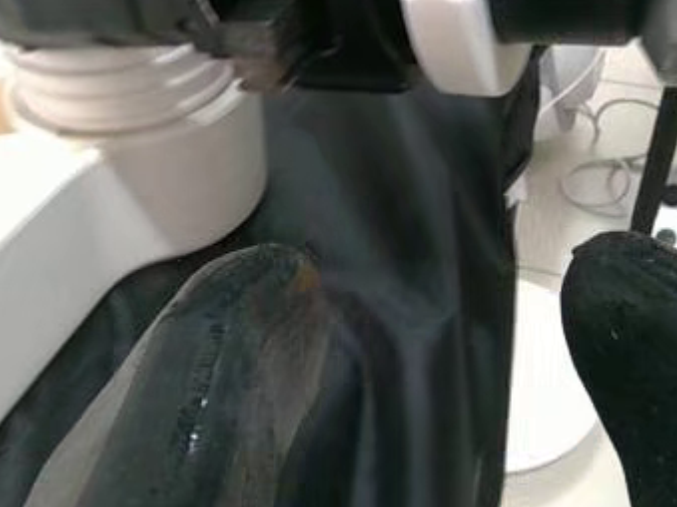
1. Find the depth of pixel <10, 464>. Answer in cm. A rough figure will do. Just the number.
15
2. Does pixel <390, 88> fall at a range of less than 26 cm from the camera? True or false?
True.
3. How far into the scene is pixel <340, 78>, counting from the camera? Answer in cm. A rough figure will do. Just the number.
13
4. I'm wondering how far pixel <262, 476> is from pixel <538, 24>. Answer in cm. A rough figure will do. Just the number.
7
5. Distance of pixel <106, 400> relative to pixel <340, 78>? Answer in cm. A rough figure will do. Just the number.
7
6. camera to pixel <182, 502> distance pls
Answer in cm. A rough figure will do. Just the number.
6
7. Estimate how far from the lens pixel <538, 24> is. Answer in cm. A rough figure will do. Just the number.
11
